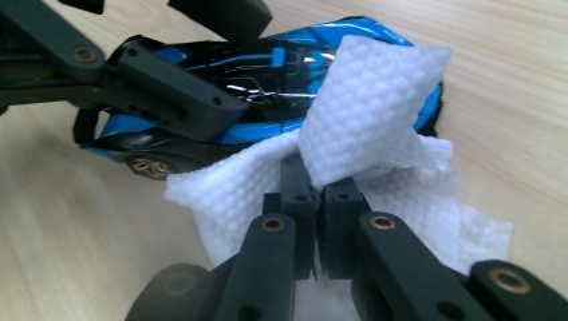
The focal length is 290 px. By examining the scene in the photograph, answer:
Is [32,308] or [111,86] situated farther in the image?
[32,308]

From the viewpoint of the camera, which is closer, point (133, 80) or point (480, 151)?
point (133, 80)

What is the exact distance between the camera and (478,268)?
2.06 inches

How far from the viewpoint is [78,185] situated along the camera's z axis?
0.146 meters

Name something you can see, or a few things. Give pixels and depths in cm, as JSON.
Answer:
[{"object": "white textured wipe", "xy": [365, 113], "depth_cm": 6.5}]

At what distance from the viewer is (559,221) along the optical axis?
0.310ft

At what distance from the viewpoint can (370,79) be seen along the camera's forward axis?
63 mm

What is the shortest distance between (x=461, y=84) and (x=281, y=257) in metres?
0.123

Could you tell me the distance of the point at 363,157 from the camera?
71 mm

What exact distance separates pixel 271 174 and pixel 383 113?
0.122 feet

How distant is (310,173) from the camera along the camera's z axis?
0.080 metres

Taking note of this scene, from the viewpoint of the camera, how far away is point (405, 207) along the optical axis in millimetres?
94

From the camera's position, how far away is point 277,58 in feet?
0.367

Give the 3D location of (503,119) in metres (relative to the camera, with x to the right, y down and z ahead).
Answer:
(0.090, -0.017, 0.118)

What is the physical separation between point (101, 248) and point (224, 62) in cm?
9.5

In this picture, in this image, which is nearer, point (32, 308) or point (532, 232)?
point (532, 232)

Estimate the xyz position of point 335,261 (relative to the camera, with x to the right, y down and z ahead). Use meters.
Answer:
(0.013, 0.025, 0.071)

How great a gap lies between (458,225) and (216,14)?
12.5 cm
